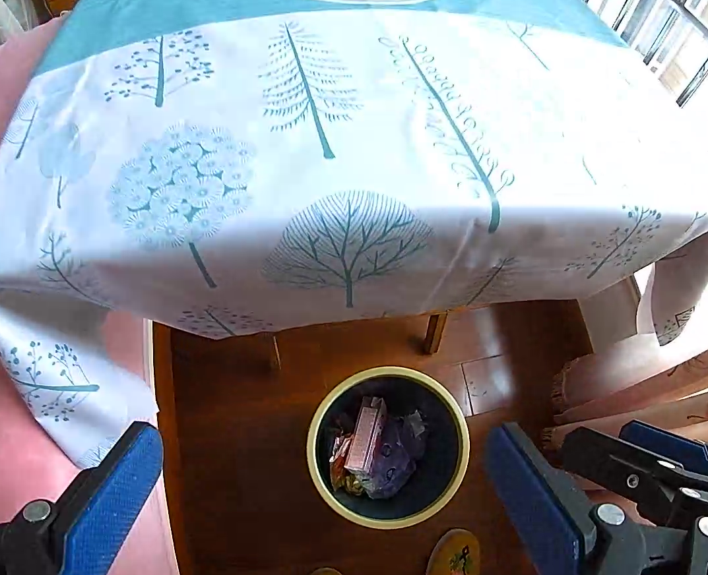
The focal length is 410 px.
<question>I'd like the distance from the camera to point (539, 548).</question>
<answer>around 70 mm</answer>
<question>Okay, point (59, 406) versus point (556, 352): which one's closer to the camera?</question>
<answer>point (59, 406)</answer>
<question>Looking at this photo, what's the depth of point (191, 531)?</question>
<answer>around 661 mm</answer>
<question>Point (360, 37) is how far from the camera?</question>
<answer>around 273 mm</answer>
<question>Estimate the distance between the camera and point (464, 47).</question>
<answer>around 282 mm</answer>
